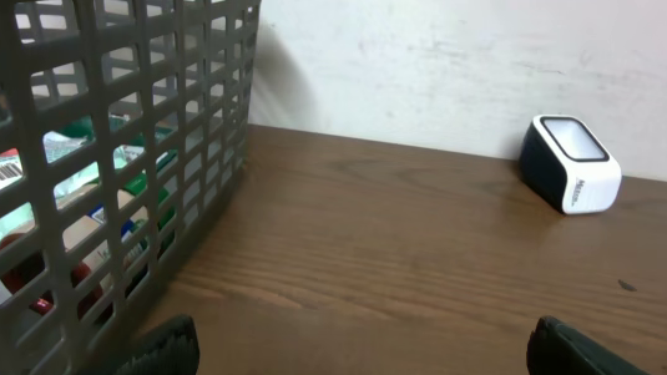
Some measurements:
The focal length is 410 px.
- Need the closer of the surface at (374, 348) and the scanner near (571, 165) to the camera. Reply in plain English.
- Depth-wise, of the surface at (374, 348) and the scanner near (571, 165), the nearer is the surface at (374, 348).
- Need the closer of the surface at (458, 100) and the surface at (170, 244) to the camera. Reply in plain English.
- Depth-wise, of the surface at (458, 100) and the surface at (170, 244), the nearer is the surface at (170, 244).
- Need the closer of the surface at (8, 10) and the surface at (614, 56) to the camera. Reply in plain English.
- Depth-wise, of the surface at (8, 10) and the surface at (614, 56), the nearer is the surface at (8, 10).
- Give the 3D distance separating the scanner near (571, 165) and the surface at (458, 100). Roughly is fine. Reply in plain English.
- The distance from the scanner near (571, 165) to the surface at (458, 100) is 181 mm.
